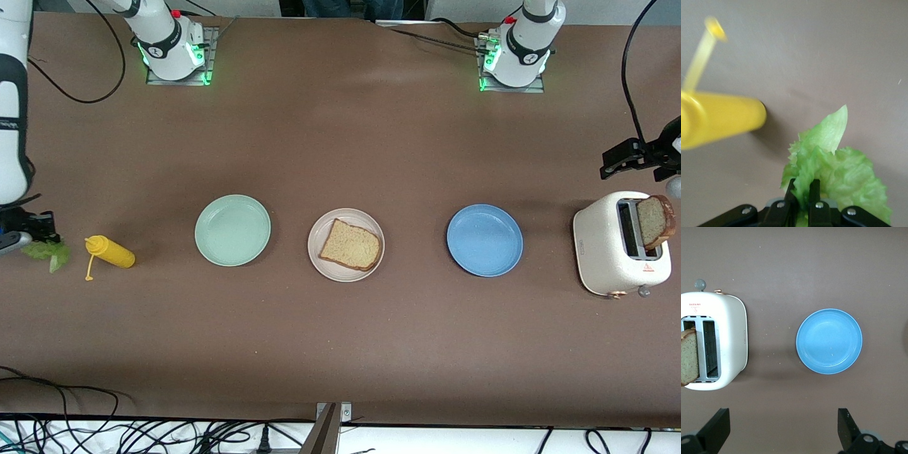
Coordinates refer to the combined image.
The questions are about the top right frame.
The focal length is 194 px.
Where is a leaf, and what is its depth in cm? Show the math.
Pixel: (832, 165)
Opposite edges: (781, 183), (872, 163)
Size in pixels = √((872 − 781)² + (183 − 163)²) = 93 px
True size ≈ 8.0 cm
Depth = focal length × true size ÷ size in pixels = 194 × 8.0 ÷ 93 = 16.7 cm
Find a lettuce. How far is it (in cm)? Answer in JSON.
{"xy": [845, 175], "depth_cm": 15.4}
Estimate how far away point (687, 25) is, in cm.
28.7
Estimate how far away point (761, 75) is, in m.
0.281
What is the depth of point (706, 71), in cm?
28.9
